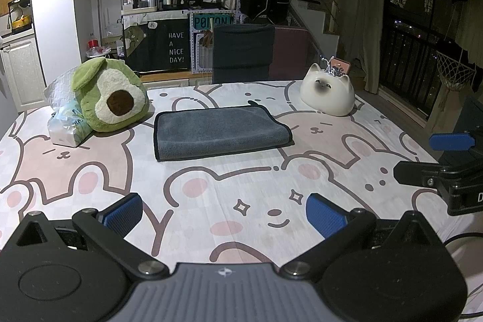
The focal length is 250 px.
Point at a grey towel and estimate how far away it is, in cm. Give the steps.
Pixel: (221, 132)
Opposite edges: (153, 138), (281, 122)
Size in the image = sqrt((281 - 153)**2 + (138 - 122)**2) = 129 px
True size ~ 29.7 cm
Depth = focal length * true size / size in the image = 250 * 29.7 / 129 = 57.6 cm
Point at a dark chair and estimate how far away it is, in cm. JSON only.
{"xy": [243, 54], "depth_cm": 138.2}
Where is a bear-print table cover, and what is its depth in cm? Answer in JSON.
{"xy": [225, 187], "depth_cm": 43.5}
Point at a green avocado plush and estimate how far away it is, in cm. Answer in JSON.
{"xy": [108, 96], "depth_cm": 52.7}
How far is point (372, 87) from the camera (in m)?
2.686
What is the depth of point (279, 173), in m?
0.468
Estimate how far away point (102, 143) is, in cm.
52.7
